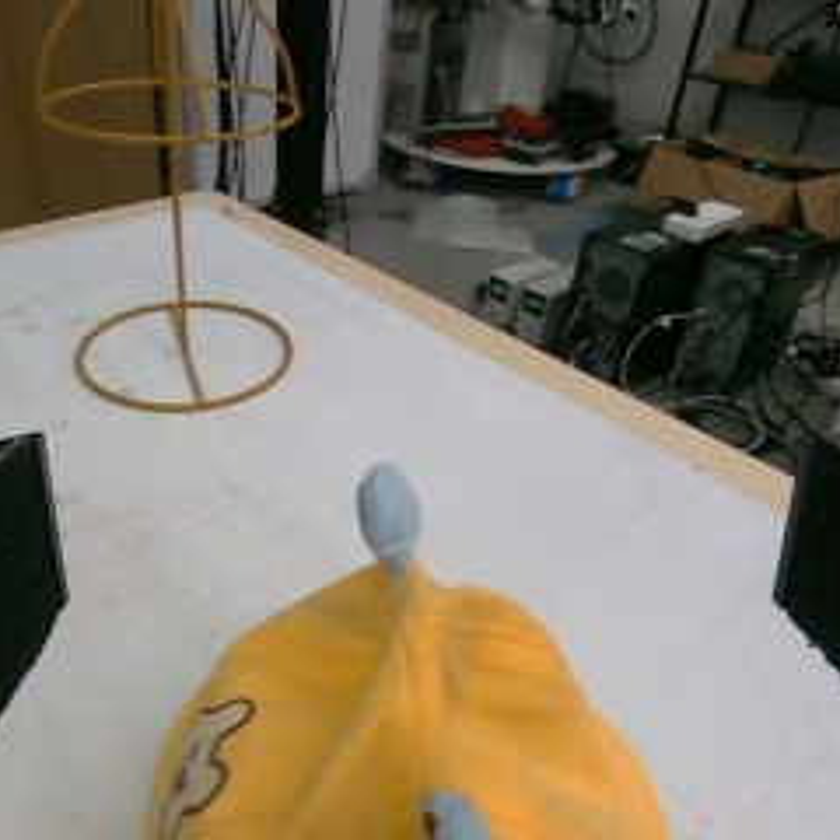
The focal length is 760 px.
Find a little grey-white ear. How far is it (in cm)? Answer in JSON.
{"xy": [390, 516], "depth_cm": 23.7}
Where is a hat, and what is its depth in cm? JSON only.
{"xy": [390, 722], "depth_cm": 18.3}
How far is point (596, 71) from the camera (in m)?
3.310
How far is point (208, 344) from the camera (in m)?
0.585
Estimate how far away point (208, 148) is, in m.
2.176
